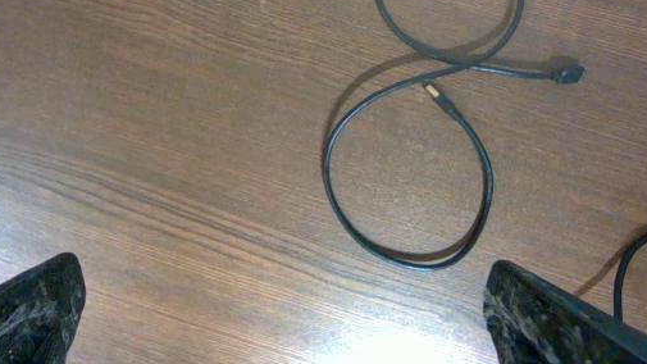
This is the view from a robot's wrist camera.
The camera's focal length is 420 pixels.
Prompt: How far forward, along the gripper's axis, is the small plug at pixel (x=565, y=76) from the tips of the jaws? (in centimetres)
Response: Projected onto the approach axis, the distance from the fingertips to the small plug at pixel (x=565, y=76) comes to 28.4 cm.

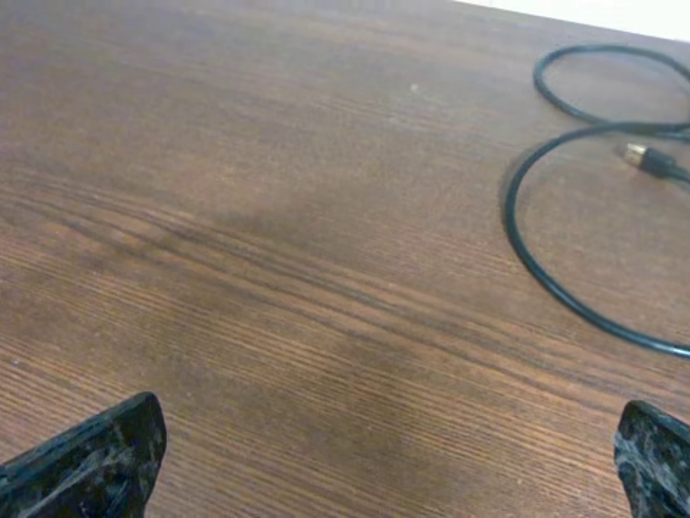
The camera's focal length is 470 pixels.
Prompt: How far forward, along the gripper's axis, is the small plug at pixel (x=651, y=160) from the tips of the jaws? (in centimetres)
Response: Projected onto the approach axis, the distance from the fingertips to the small plug at pixel (x=651, y=160) comes to 24.0 cm.

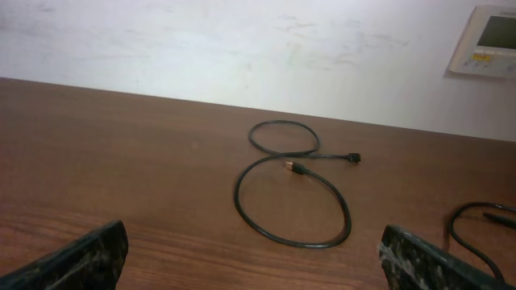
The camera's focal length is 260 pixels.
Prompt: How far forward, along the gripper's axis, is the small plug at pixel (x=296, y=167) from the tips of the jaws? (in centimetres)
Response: Projected onto the approach axis, the distance from the fingertips to the small plug at pixel (x=296, y=167) comes to 29.2 cm.

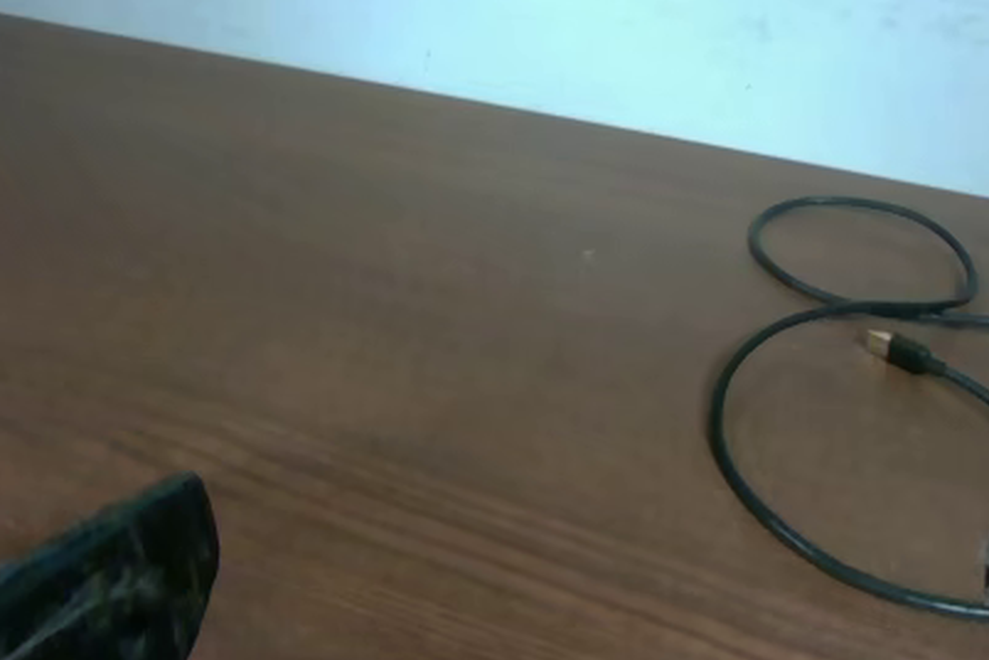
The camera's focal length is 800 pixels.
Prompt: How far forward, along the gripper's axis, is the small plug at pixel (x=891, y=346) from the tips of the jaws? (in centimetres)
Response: Projected onto the approach axis, the distance from the fingertips to the small plug at pixel (x=891, y=346) comes to 27.5 cm.

